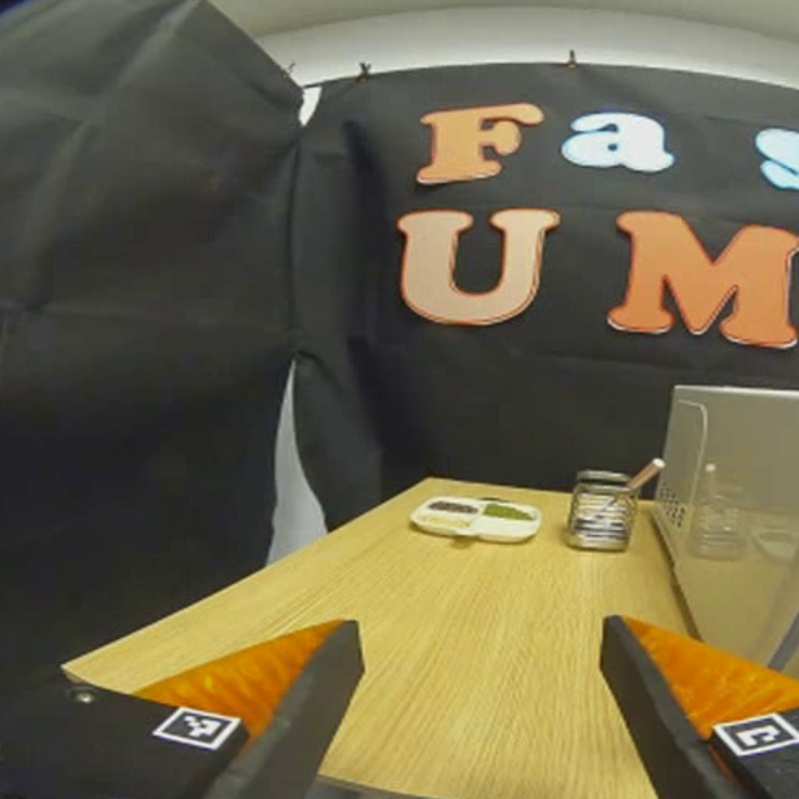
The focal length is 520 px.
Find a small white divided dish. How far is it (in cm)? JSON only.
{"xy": [478, 519], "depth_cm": 69.1}
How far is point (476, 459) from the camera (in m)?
1.062
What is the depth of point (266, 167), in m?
0.956
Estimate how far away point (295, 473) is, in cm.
115.6
